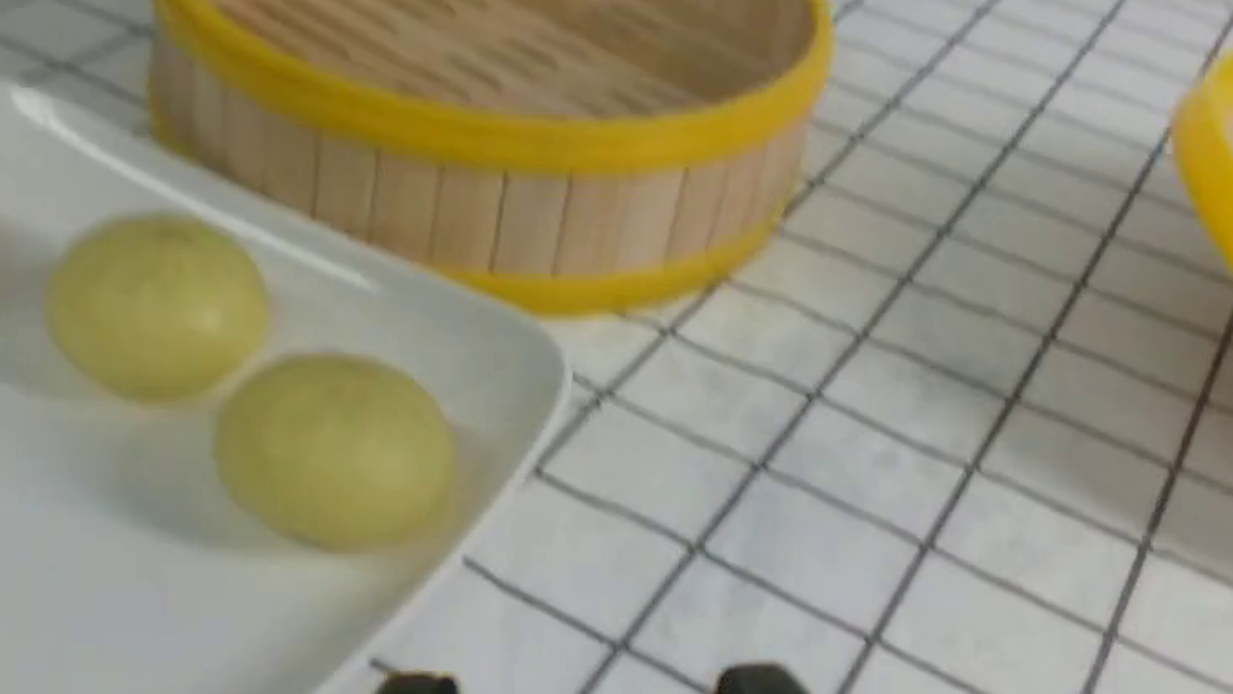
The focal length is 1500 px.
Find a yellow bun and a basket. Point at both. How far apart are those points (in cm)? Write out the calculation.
Yellow bun: pixel (335, 446), depth ≈ 32.9 cm
Basket: pixel (497, 48), depth ≈ 51.2 cm
Gap in the image plane ≈ 13.3 cm
Depth gap = 51.2 - 32.9 = 18.3 cm
Straight-line distance = sqrt(gap in the image plane^2 + depth gap^2) = sqrt(13.3^2 + 18.3^2) = 22.6 cm
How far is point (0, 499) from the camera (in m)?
0.353
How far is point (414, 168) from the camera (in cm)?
42.0
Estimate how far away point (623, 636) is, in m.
0.352
